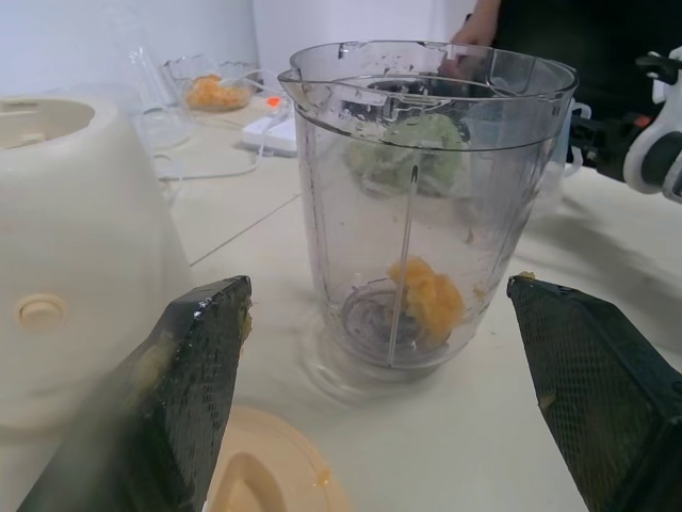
The depth at the surface at x=545, y=376 is 8 centimetres.
From the viewpoint of this photo, the surface at x=586, y=294 is 8 centimetres away.
The surface at x=524, y=145 and the surface at x=11, y=417 differ in depth, and the closer of them is the surface at x=524, y=145.
The distance between the lens and the surface at x=152, y=352 is 6 centimetres.
The camera sees the surface at x=292, y=468 at a depth of 19 centimetres.
The surface at x=291, y=389 has a depth from the camera of 26 centimetres.
